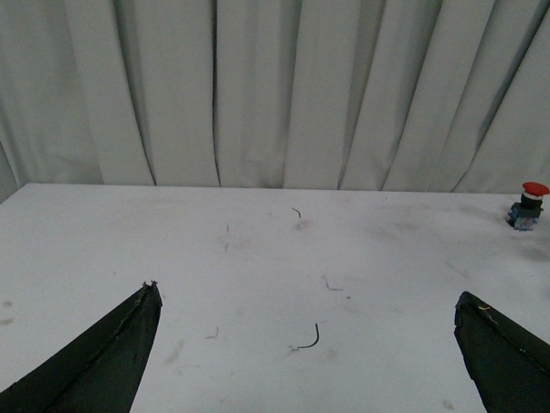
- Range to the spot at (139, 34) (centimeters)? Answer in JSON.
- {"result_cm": 51.5}
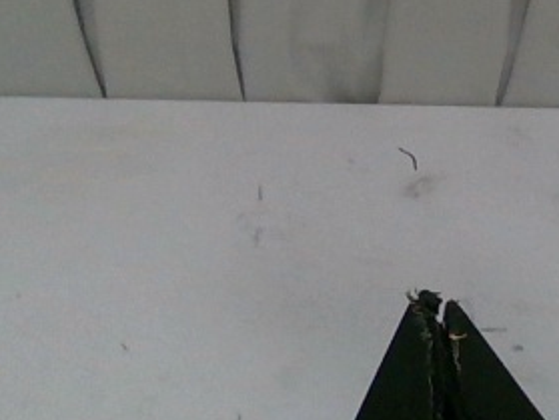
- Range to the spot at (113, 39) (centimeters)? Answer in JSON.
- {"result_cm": 65.8}
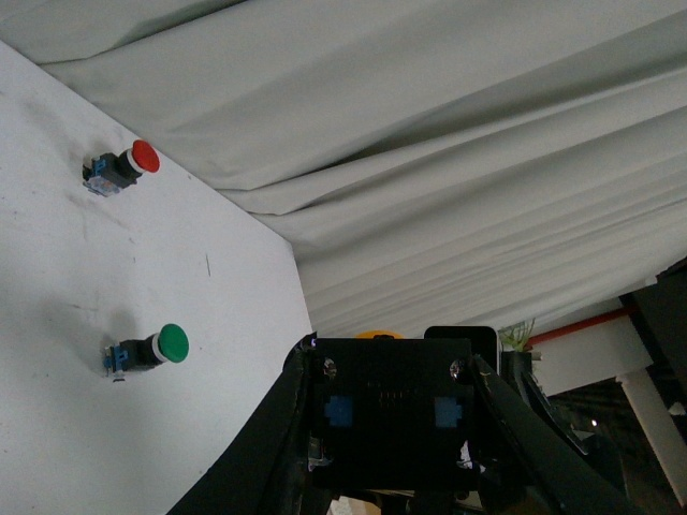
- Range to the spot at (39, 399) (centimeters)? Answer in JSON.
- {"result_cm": 33.3}
